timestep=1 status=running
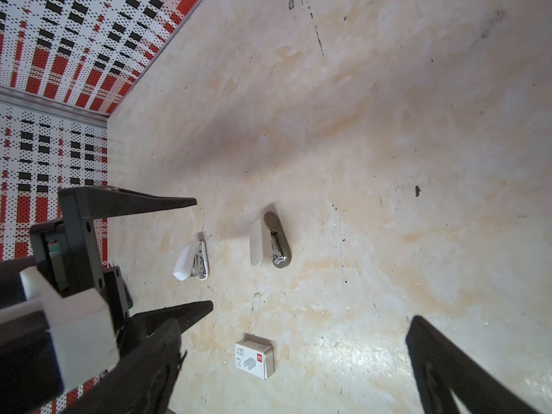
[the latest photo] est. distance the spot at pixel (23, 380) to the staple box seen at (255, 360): 24.4 centimetres
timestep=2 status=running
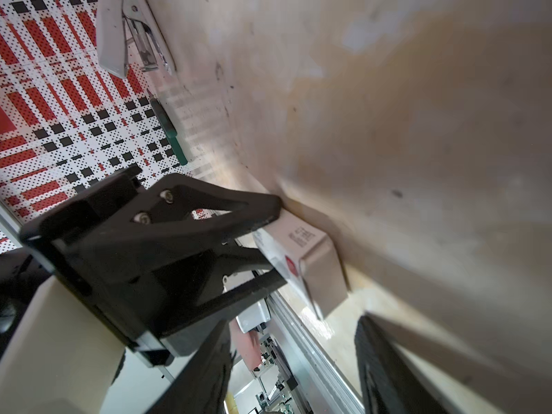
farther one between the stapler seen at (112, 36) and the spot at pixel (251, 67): the stapler seen at (112, 36)
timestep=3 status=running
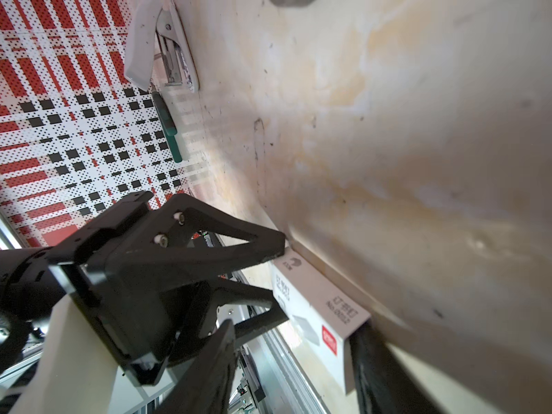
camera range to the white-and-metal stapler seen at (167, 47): 19.1 centimetres
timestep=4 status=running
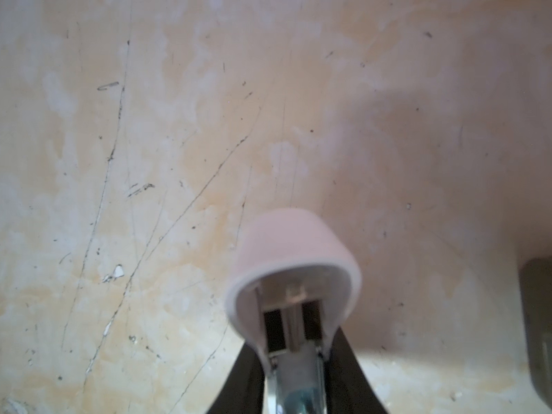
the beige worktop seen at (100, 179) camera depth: 13.0 centimetres
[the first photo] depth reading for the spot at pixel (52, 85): 69.0 centimetres
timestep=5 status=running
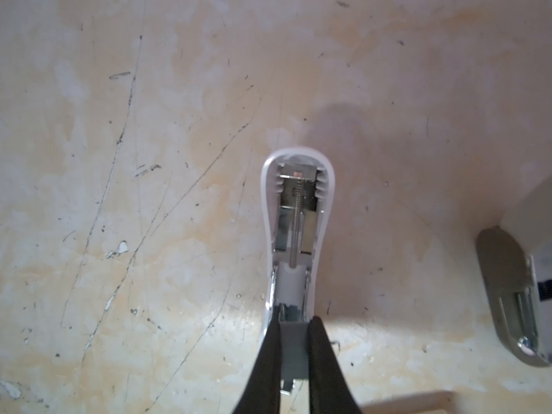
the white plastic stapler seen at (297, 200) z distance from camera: 9.8 centimetres
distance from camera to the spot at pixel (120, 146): 13.7 centimetres
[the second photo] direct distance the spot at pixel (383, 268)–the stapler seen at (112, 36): 23.6 centimetres
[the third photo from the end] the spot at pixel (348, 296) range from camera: 9.6 centimetres
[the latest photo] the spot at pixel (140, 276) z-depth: 14.0 centimetres
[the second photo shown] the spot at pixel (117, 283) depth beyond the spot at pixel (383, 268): 4.2 centimetres
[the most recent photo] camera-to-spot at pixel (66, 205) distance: 14.6 centimetres
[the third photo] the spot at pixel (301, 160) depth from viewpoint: 9.4 centimetres
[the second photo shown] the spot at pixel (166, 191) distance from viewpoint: 13.2 centimetres
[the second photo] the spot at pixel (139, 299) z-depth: 12.0 centimetres
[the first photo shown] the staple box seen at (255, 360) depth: 30.0 centimetres
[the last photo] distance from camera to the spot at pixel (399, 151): 11.1 centimetres
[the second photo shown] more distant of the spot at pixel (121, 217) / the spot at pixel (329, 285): the spot at pixel (121, 217)
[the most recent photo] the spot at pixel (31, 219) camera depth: 15.1 centimetres
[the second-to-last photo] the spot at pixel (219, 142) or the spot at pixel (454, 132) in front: the spot at pixel (454, 132)
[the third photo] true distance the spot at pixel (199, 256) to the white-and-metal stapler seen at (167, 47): 16.9 centimetres
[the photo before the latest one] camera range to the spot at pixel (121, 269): 13.3 centimetres
